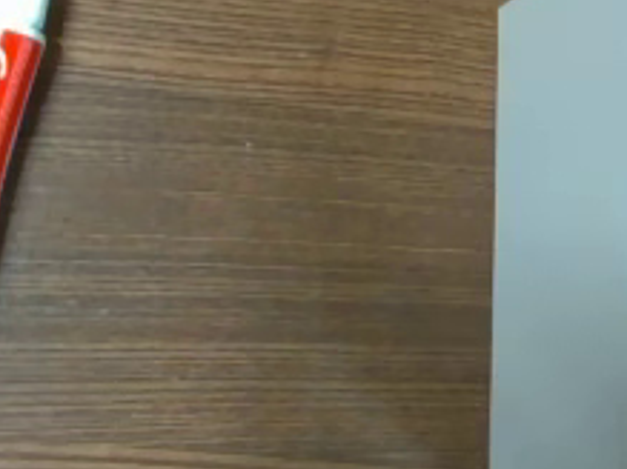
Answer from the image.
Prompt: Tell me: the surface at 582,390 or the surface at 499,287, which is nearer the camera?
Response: The surface at 582,390

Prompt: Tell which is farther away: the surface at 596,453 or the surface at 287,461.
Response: The surface at 287,461

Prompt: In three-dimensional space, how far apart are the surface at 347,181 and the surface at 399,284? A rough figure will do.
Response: 4 cm

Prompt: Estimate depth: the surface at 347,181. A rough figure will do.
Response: 32 cm

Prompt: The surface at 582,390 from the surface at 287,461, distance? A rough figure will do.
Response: 10 cm

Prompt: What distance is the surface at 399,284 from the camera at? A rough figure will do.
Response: 33 cm

